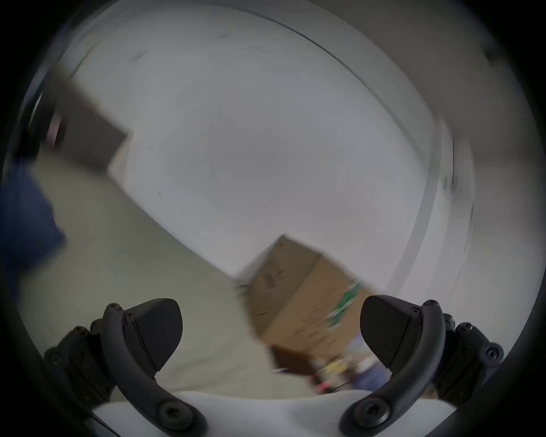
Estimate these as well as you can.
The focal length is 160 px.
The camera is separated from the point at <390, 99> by 121.7 centimeters.
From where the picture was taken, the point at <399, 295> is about 131.0 centimeters away.
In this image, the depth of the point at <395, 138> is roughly 141.7 centimeters.
